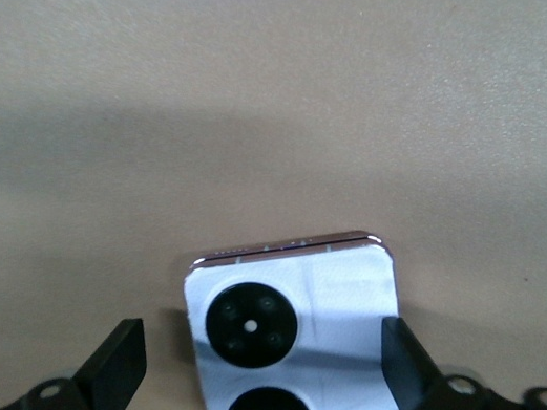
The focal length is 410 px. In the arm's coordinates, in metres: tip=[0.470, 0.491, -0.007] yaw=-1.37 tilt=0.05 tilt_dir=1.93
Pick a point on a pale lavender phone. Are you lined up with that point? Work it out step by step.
Pale lavender phone: pixel (299, 290)
Where the gripper would land: (264, 324)
Gap right in the image ≈ 0.015 m
Gap up in the image ≈ 0.023 m
Image right, in the arm's axes = (cos(yaw), sin(yaw)) = (cos(-1.37), sin(-1.37)) = (0.199, -0.980)
Image up, in the arm's axes = (-sin(yaw), cos(yaw)) = (0.980, 0.199)
Move = gap right × image right + gap up × image up = 0.015 × (0.199, -0.980) + 0.023 × (0.980, 0.199) = (0.026, -0.010) m
Target = tip + move = (0.470, 0.491) + (0.026, -0.010) = (0.496, 0.481) m
Distance to move = √(0.026² + (-0.010)²) = 0.028 m
Lined up (within 0.02 m)? 0.028 ≥ 0.02, so no
